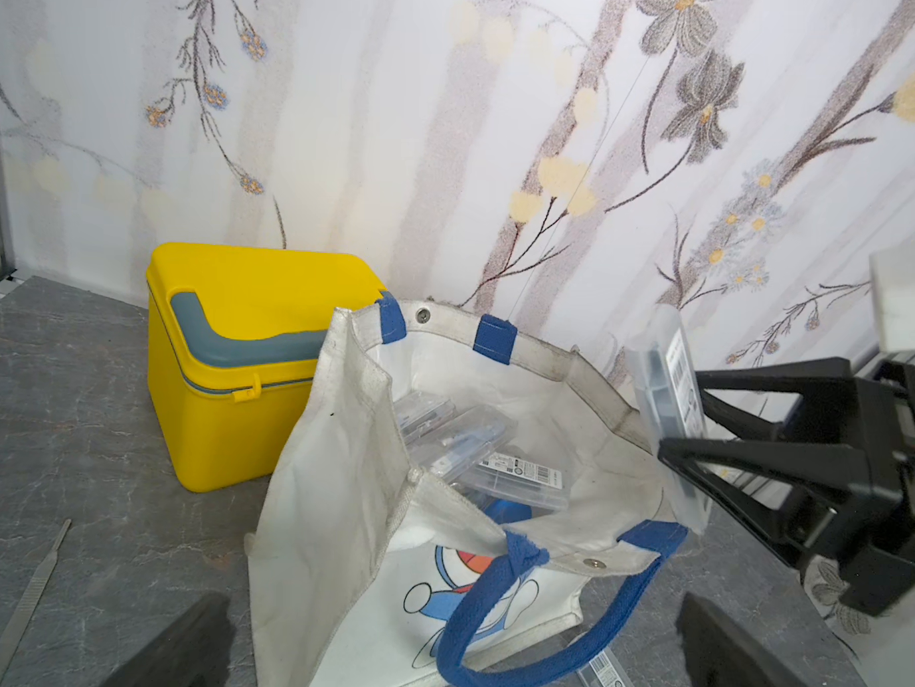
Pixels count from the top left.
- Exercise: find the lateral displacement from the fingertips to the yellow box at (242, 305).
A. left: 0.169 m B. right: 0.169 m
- A. left: 0.169 m
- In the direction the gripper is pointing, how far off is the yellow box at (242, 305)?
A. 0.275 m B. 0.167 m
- A. 0.275 m
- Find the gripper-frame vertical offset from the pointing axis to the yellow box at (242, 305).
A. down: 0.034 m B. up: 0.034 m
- A. down: 0.034 m
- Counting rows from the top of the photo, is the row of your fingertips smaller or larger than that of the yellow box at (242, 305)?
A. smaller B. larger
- B. larger
